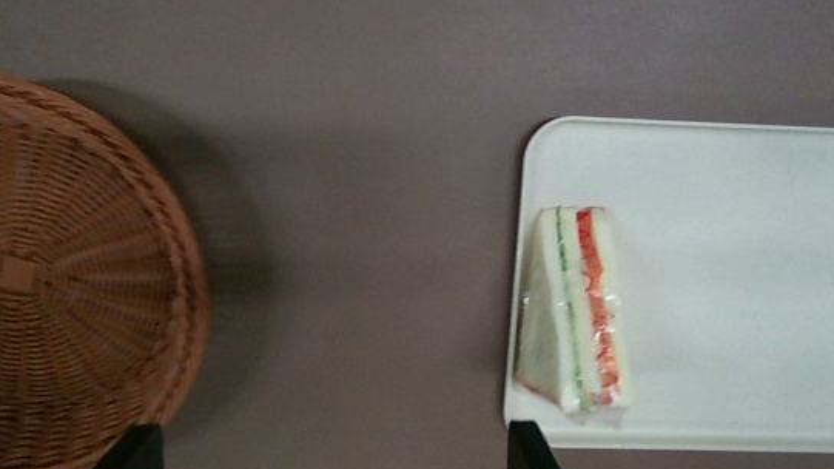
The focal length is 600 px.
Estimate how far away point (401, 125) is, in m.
0.44
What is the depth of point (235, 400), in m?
0.47
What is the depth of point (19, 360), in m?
0.45
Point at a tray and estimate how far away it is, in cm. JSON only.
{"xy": [756, 278], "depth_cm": 46.3}
